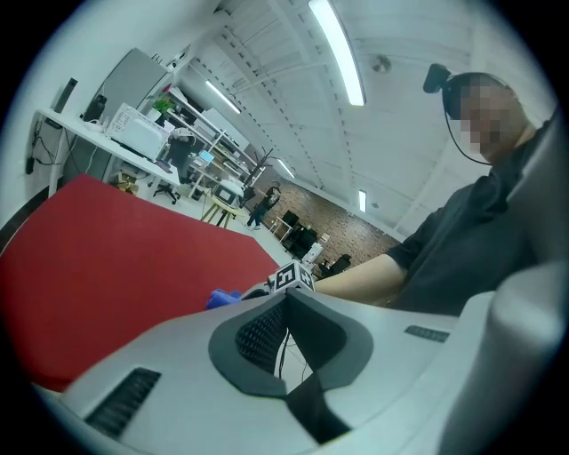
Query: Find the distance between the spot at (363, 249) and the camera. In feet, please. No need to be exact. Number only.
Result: 14
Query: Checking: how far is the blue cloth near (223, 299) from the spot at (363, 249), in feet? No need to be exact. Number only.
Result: 16
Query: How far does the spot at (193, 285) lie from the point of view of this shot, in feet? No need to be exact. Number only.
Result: 1
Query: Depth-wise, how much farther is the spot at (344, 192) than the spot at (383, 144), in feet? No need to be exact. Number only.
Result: 9
